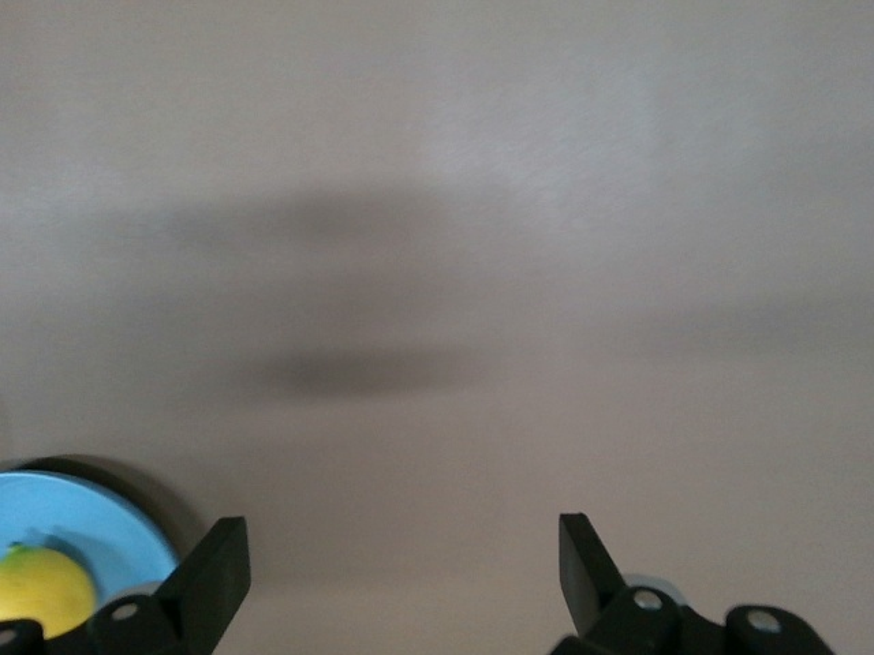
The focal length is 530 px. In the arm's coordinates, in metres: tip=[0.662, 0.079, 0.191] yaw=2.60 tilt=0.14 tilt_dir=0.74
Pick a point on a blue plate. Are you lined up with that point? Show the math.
Blue plate: pixel (71, 515)
Spot straight below the gripper: (432, 346)
Error right in the picture ~ -0.266 m
Error up in the picture ~ -0.126 m
Picture right, in the arm's axes = (cos(yaw), sin(yaw)) = (cos(2.60), sin(2.60)) = (-0.857, 0.516)
Picture up, in the arm's axes = (-sin(yaw), cos(yaw)) = (-0.516, -0.857)
Move = error right * picture right + error up * picture up = -0.266 * (-0.857, 0.516) + (-0.126) * (-0.516, -0.857) = (0.293, -0.029) m
New position = tip + move = (0.662, 0.079) + (0.293, -0.029) = (0.955, 0.050) m
Length of the move = sqrt(0.293**2 + (-0.029)**2) = 0.294 m
Lined up (within 0.02 m)? 0.294 >= 0.02, so no
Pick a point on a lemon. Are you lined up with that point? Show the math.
Lemon: pixel (47, 587)
Spot straight below the gripper: (432, 346)
Error right in the picture ~ -0.263 m
Error up in the picture ~ -0.158 m
Picture right, in the arm's axes = (cos(yaw), sin(yaw)) = (cos(2.60), sin(2.60)) = (-0.857, 0.516)
Picture up, in the arm's axes = (-sin(yaw), cos(yaw)) = (-0.516, -0.857)
Move = error right * picture right + error up * picture up = -0.263 * (-0.857, 0.516) + (-0.158) * (-0.516, -0.857) = (0.307, 0.000) m
New position = tip + move = (0.662, 0.079) + (0.307, 0.000) = (0.969, 0.079) m
Length of the move = sqrt(0.307**2 + 0.000**2) = 0.307 m
Lined up (within 0.02 m)? 0.307 >= 0.02, so no
